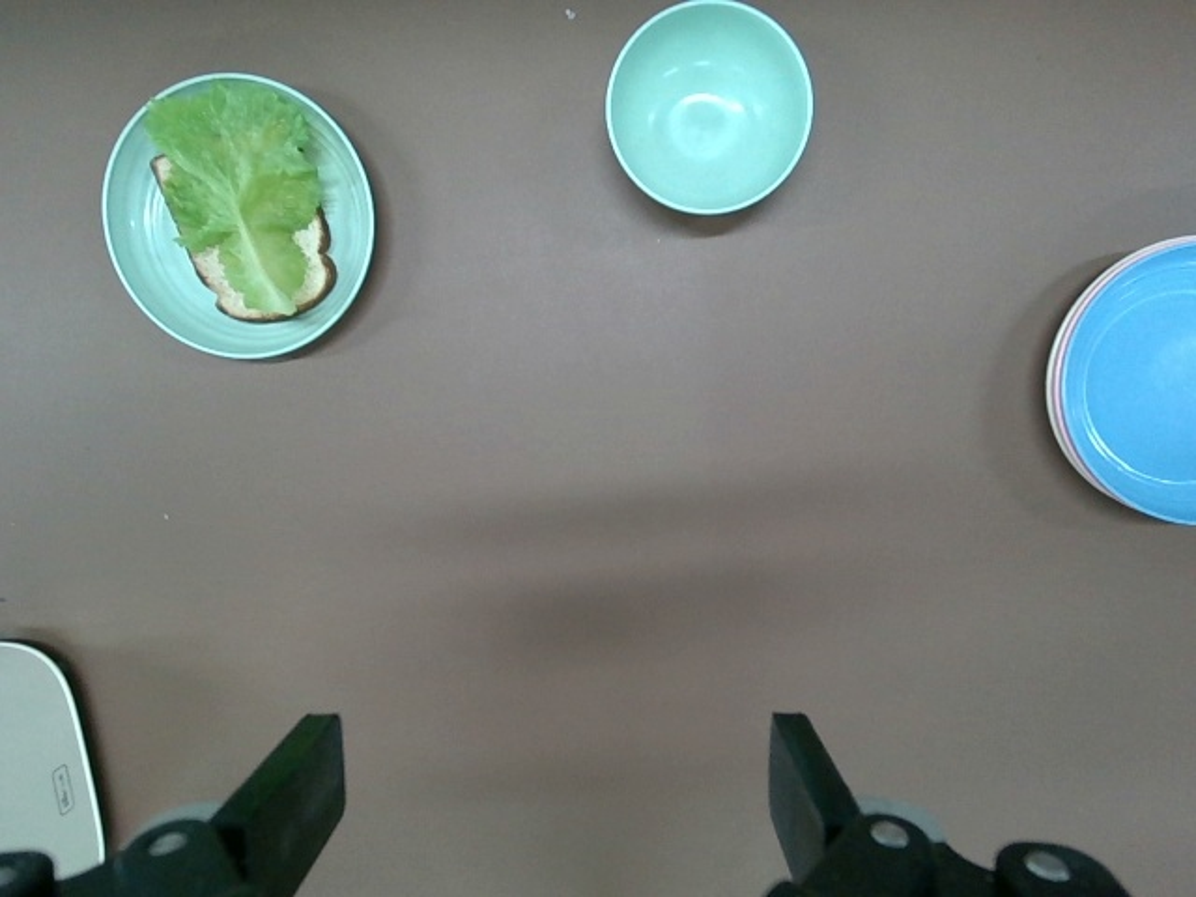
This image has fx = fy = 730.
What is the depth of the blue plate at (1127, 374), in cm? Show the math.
Actual size: about 17.0 cm
Edge pixels: (1127, 266), (1127, 503)
Size in the image = 503 - 266 = 237 px
Depth = focal length * actual size / size in the image = 730 * 17.0 / 237 = 52.4 cm
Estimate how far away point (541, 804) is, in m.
0.60
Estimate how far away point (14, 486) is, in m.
0.58
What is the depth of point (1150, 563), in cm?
55.2
